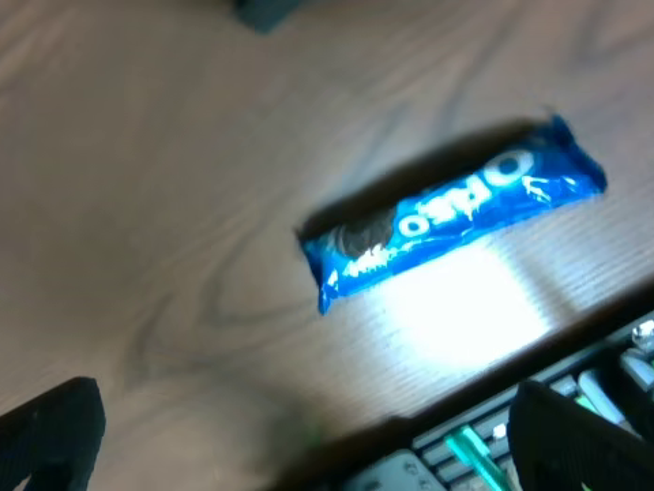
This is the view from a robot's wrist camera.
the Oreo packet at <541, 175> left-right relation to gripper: Right
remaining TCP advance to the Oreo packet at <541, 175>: 167 mm
